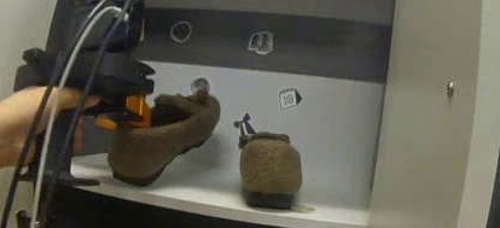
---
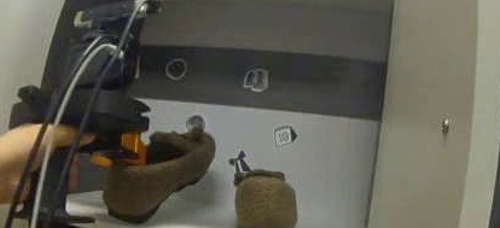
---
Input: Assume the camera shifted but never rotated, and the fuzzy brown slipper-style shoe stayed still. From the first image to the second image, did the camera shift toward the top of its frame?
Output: yes
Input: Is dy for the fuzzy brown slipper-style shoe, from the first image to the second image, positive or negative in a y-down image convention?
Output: positive
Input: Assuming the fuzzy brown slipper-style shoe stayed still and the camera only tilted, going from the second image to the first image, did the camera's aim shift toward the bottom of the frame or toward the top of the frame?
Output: toward the bottom of the frame
